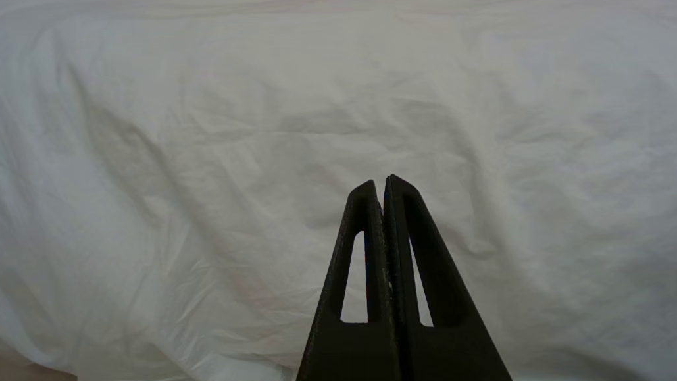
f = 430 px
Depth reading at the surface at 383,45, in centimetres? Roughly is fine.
45 centimetres

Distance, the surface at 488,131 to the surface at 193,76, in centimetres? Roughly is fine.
30 centimetres

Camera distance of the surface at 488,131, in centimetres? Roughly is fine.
41 centimetres

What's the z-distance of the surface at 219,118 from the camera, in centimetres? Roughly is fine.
44 centimetres

